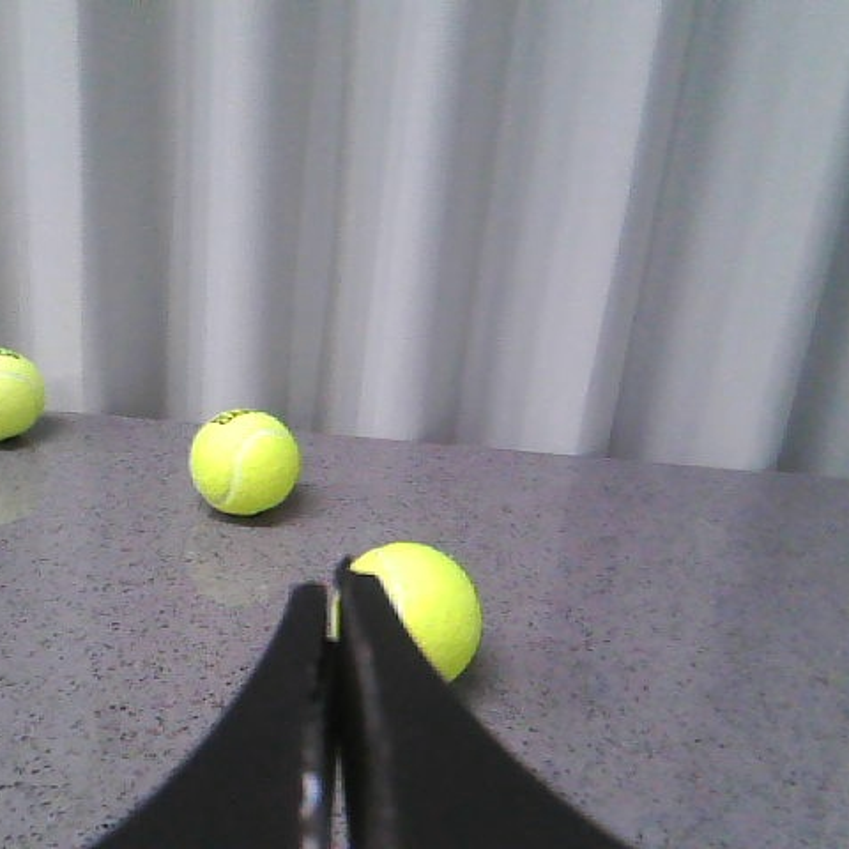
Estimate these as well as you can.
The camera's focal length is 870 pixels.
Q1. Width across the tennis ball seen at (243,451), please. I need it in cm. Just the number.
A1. 6.7

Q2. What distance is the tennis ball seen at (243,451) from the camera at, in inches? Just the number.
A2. 20.3

